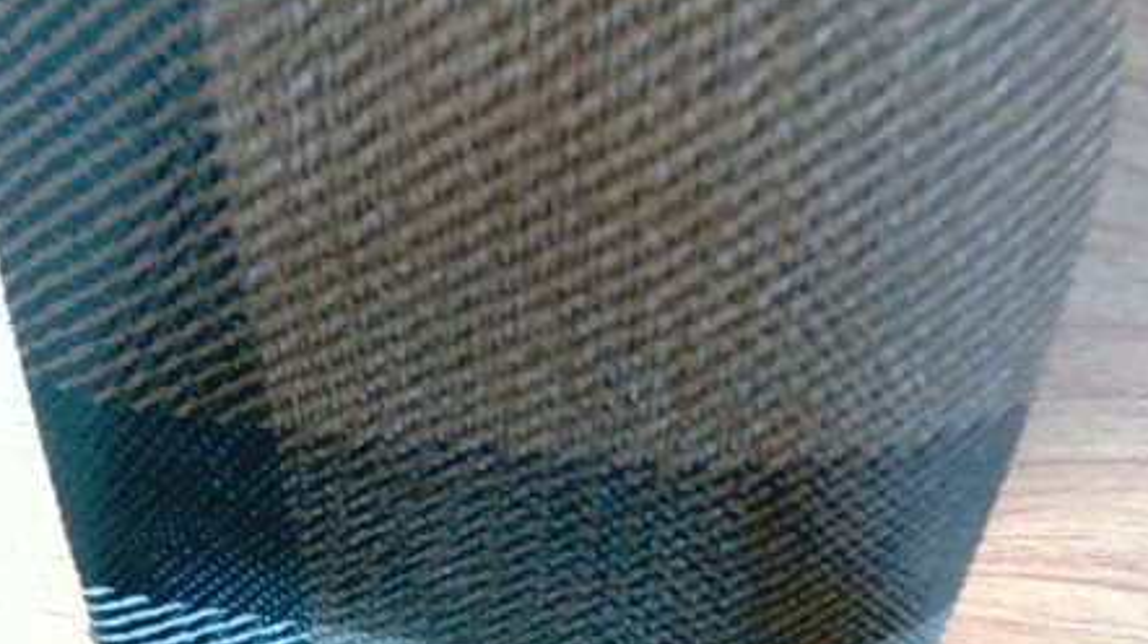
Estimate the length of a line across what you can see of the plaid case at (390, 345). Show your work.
Real span ≈ 5.7 cm
Edge pixels: (22, 345), (1042, 345)
Span in the image = 1042 − 22 = 1020 px
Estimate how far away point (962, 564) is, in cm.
6.4
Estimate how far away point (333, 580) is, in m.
0.061
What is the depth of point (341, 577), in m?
0.060
